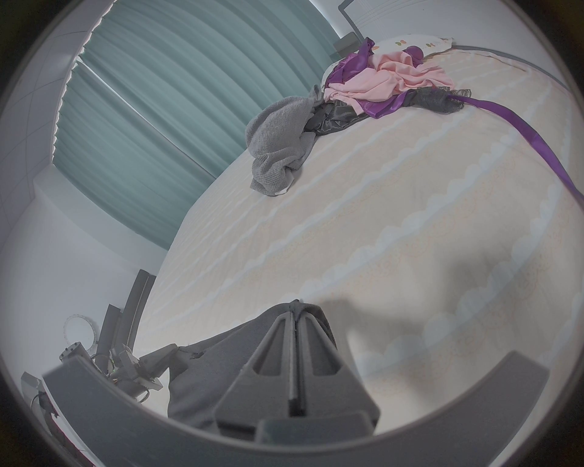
Point <317, 129> and point <335, 228>: distance, in m?
=> 0.277
Please report the distance between the lens and point <340, 204>. I need it in m.
=> 0.175
Compute the norm of the vector from point <340, 204> to point <167, 175>. I need it in m.
=> 1.891
How far from the camera would you say point <317, 129> is, in m?
=> 0.316
Say how far point <269, 299> is from point <376, 331>. I need it in m.
=> 0.112
Would you say point <269, 299> sits under 0.3 m away from the camera?
=> yes
